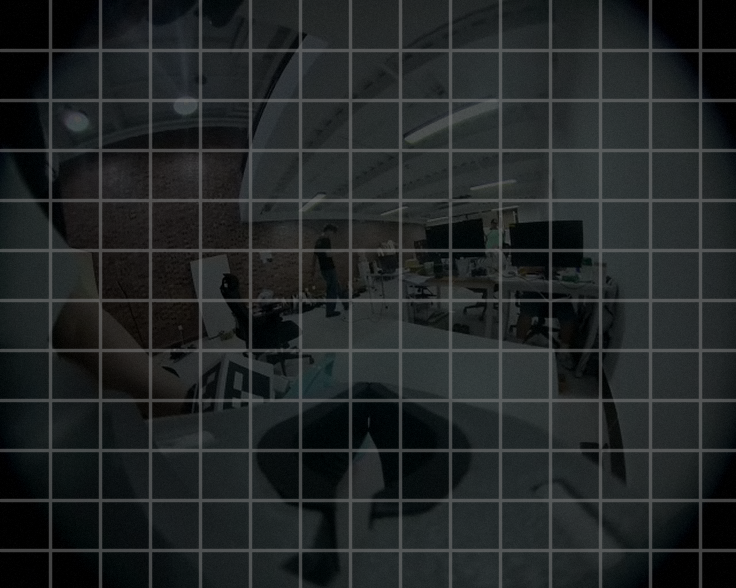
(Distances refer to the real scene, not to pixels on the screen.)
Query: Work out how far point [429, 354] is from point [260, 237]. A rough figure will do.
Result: The distance separating point [429, 354] and point [260, 237] is roughly 4.7 meters.
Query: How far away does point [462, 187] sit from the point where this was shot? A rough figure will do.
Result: In camera coordinates, point [462, 187] has a depth of 4.2 meters.
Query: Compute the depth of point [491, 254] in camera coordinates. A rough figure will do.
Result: Point [491, 254] is at a depth of 1.6 meters.
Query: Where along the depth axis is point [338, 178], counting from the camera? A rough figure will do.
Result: Point [338, 178] is at a depth of 3.3 meters.
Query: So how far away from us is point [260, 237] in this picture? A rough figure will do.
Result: Along the camera's viewing axis, point [260, 237] is 3.8 meters out.
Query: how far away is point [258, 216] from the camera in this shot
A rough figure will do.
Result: The camera sees point [258, 216] at a depth of 3.5 meters.
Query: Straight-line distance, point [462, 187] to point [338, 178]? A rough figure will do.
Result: Measured point to point, point [462, 187] and point [338, 178] are 3.5 meters apart.
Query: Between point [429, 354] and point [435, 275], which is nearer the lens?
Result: The nearer to the camera, of point [435, 275] and point [429, 354], is point [429, 354].
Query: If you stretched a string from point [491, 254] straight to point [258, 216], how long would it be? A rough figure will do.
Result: The distance of point [491, 254] from point [258, 216] is about 4.6 meters.
